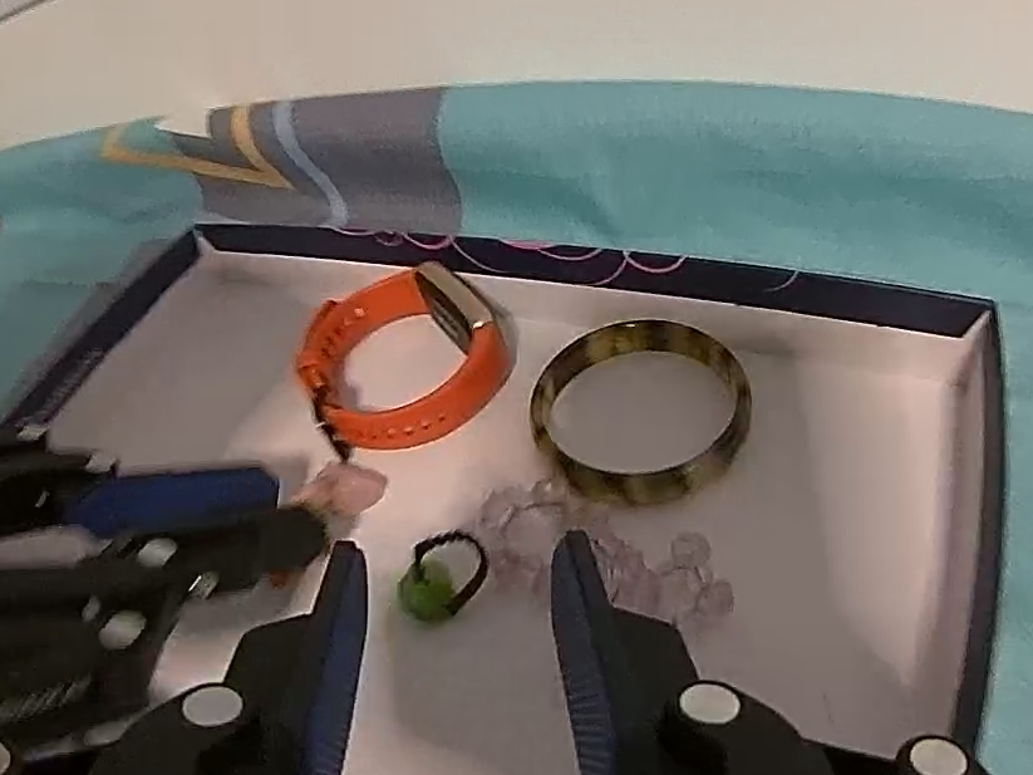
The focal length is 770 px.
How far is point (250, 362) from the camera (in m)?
0.280
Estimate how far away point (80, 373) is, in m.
0.275
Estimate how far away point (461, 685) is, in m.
0.171
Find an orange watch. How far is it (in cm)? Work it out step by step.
Position in the image: (426, 289)
Endpoints: (311, 400), (497, 321)
Apparent span = √((497 - 311)² + (400 - 321)²) = 202 px
Actual span ≈ 6.1 cm
Distance from the camera = focal length · actual span / apparent span = 770 · 6.1 / 202 = 23.3 cm
